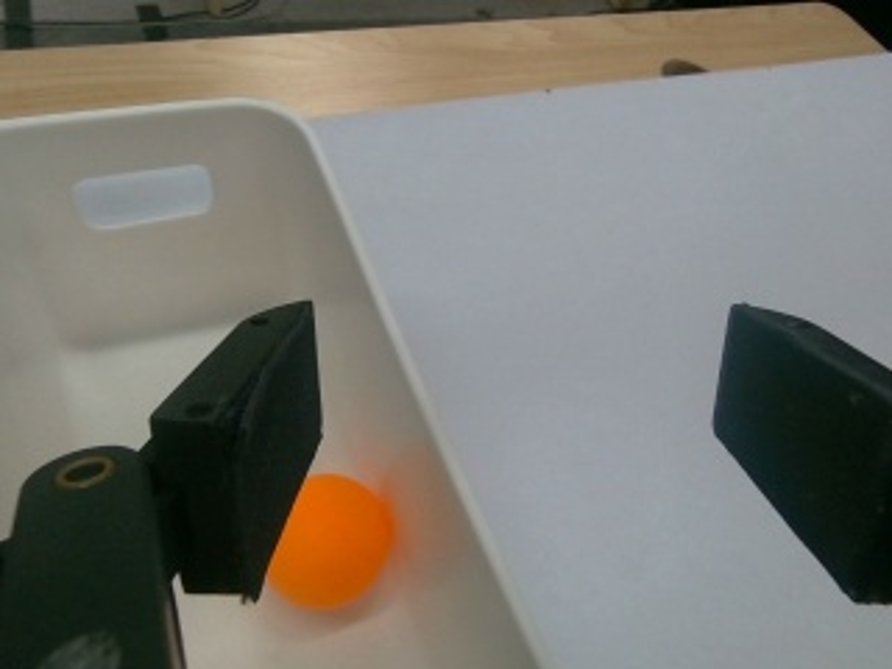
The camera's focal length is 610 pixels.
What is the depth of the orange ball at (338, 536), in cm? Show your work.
Real size ≈ 3.8 cm
Opposite edges: (310, 606), (359, 484)
Size in the image = sqrt((359 - 310)^2 + (606 - 484)^2) = 131 px
Depth = focal length * real size / size in the image = 610 * 3.8 / 131 = 17.7 cm
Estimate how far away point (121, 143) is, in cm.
17.8
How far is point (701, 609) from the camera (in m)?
0.23
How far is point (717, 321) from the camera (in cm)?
30.9
